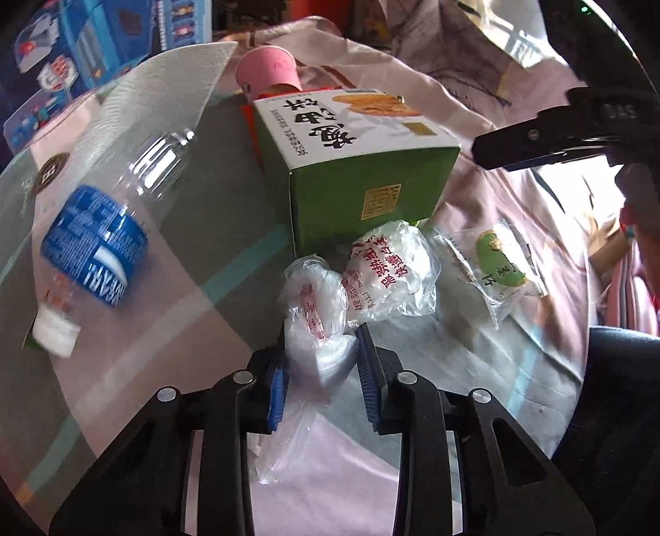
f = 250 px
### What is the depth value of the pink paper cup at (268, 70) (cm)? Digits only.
18.8

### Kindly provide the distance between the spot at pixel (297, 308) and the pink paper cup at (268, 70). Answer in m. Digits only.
0.228

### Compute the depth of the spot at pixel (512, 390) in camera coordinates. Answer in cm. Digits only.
13.0

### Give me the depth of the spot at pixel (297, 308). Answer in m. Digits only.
0.107

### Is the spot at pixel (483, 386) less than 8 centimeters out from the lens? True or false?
False.

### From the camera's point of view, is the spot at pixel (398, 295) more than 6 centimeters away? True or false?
True.

